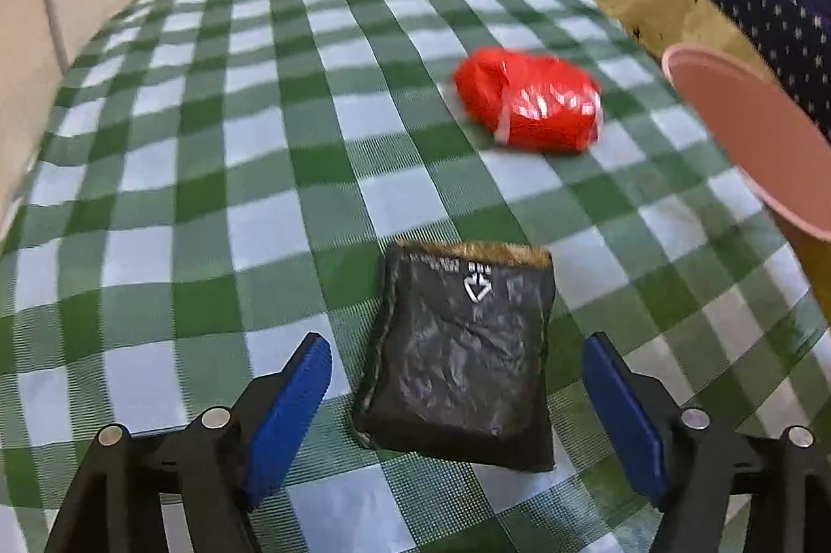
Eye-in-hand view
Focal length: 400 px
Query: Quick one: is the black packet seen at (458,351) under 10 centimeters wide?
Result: Yes
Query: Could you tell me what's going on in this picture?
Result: A gripper with blue pads is positioned around a black packet lying on a green and white checked cloth. A shiny red bundle sits farther back, and part of a pink, rounded object shows at the right edge.
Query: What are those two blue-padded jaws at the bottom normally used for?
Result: They are used for gripping and picking up objects.
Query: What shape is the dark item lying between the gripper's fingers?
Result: Roughly rectangular and flat
